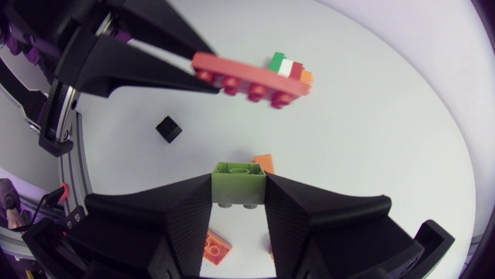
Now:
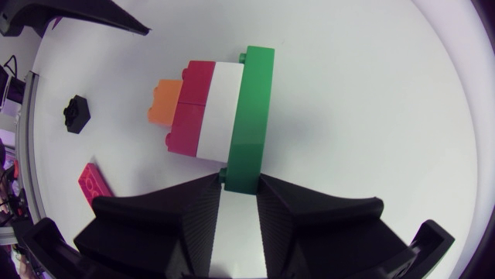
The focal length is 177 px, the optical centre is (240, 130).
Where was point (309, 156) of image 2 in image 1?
[319, 121]
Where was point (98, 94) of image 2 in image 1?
[186, 116]
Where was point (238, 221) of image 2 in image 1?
[299, 158]
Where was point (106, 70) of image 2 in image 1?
[188, 102]
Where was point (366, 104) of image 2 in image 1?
[338, 95]
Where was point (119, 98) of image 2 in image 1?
[208, 115]
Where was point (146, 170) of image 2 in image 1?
[241, 147]
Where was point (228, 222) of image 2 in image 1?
[294, 160]
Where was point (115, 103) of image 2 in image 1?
[206, 118]
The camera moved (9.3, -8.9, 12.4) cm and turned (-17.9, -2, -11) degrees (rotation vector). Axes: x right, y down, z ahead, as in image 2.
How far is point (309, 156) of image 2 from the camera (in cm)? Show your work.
In image 1: (319, 121)
Lens distortion: too large to triangulate
Depth by eye: about 12.7 cm
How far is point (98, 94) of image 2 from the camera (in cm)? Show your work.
In image 1: (186, 116)
Lens distortion: too large to triangulate
Depth by eye: about 15.0 cm
